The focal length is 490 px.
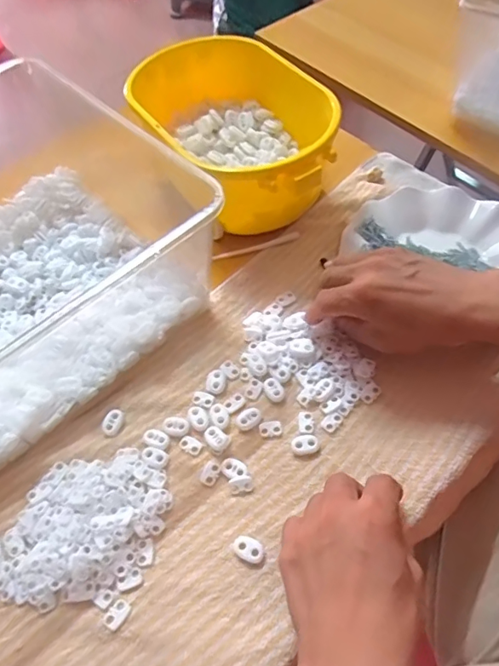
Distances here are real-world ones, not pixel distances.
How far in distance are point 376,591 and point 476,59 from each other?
642 millimetres

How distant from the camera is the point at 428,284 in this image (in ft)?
1.204

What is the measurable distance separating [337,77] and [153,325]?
18.57 inches

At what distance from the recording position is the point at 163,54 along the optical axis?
0.541 m

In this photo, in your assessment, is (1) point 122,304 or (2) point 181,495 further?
(1) point 122,304

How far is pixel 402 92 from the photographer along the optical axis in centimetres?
62.9

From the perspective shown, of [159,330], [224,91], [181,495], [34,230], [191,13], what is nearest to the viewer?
[181,495]

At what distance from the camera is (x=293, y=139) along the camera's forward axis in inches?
22.21

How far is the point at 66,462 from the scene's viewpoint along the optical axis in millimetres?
401

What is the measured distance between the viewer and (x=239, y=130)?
1.879 ft

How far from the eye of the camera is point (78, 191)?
52.9 centimetres

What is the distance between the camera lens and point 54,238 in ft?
1.709

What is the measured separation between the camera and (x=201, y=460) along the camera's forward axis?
15.73 inches

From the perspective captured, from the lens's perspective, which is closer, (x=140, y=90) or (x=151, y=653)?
(x=151, y=653)

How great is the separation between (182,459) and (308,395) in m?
0.117

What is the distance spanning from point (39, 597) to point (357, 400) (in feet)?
0.912

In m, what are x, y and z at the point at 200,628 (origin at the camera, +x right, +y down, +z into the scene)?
(-0.033, 0.201, 0.337)

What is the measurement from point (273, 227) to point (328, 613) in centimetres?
35.2

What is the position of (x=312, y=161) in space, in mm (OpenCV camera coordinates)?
(58, -156, 449)

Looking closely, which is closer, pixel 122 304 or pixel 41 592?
pixel 41 592

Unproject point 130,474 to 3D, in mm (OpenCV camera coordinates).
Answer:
(-94, 112, 391)

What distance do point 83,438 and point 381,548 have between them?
255 mm

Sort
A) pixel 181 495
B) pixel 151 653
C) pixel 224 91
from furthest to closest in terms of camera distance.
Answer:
pixel 224 91
pixel 181 495
pixel 151 653
